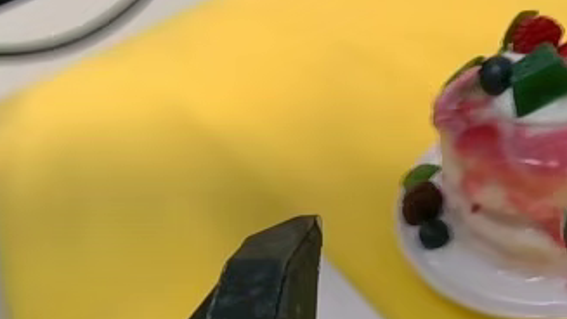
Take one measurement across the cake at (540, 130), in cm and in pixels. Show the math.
Actual span ≈ 9.3 cm
Endpoints: (520, 268), (556, 23)
Span in the image = √((556 - 520)² + (268 - 23)²) = 248 px
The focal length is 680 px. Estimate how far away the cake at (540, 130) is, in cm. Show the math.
Depth = focal length × actual span / span in the image = 680 × 9.3 / 248 = 25.5 cm
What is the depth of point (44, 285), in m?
0.34
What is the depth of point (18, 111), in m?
0.47
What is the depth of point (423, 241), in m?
0.28
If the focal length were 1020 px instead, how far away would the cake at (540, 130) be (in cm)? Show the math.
Depth = focal length × actual span / span in the image = 1020 × 9.3 / 248 = 38.2 cm
